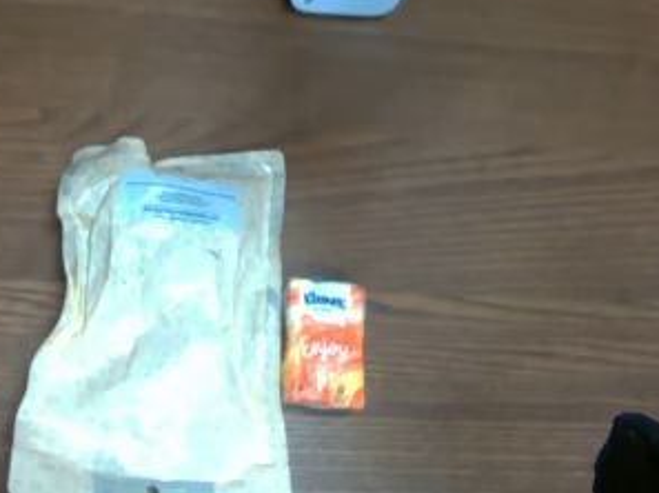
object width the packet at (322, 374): 47 mm.
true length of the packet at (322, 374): 74 mm.
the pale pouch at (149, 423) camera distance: 404 mm.
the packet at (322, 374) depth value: 431 mm.
